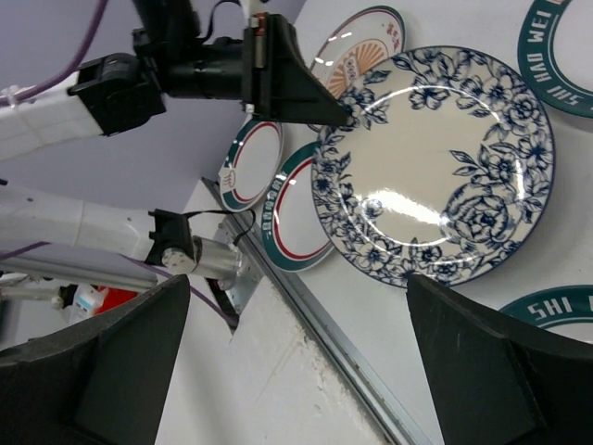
> Tell me: the orange sunburst plate near (365, 51) or the surface at (108, 301), which is nearer the camera?
The orange sunburst plate near (365, 51), I think.
> I'd like the distance from the camera to the surface at (31, 94).
Maybe 14.5 in.
> If I drew a straight line from the surface at (428, 285) to the orange sunburst plate near (365, 51), how long would it be?
Looks like 19.8 in.
> the depth at the surface at (485, 267)?
Roughly 11.7 in.
> Does the surface at (524, 311) lie beyond 5.5 in of the camera?
Yep
